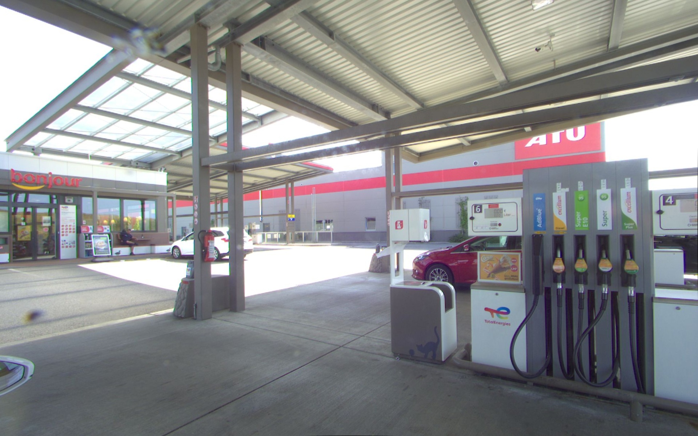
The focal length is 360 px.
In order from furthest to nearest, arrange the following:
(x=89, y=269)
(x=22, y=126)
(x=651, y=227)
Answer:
(x=22, y=126)
(x=89, y=269)
(x=651, y=227)

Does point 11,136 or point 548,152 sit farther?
point 548,152

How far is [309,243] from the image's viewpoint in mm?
31353

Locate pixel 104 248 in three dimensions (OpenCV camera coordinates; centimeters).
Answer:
(-1083, 102, 1577)

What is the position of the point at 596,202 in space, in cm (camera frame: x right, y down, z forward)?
(212, -19, 307)

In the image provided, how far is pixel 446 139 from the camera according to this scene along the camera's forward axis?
14.4 ft

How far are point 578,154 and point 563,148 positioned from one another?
1082 millimetres

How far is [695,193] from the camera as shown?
2.75 meters

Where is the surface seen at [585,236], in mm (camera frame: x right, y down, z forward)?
(2052, 99, 3101)

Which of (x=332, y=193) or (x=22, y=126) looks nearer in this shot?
(x=22, y=126)

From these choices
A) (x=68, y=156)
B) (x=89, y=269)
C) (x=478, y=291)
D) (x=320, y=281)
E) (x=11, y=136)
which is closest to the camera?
(x=478, y=291)

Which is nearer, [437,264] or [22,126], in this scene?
[437,264]

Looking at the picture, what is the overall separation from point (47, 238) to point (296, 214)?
24.0 meters

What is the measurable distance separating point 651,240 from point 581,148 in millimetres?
27281

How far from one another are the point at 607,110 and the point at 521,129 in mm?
786

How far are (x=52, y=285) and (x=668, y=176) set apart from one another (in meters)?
15.4

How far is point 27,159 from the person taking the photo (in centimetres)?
1515

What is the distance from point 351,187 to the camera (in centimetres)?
3626

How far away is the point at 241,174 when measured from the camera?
6478 mm

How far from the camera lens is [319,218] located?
3844cm

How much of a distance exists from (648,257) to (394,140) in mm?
2871

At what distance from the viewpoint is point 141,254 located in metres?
17.9

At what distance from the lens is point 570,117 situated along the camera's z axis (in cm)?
362
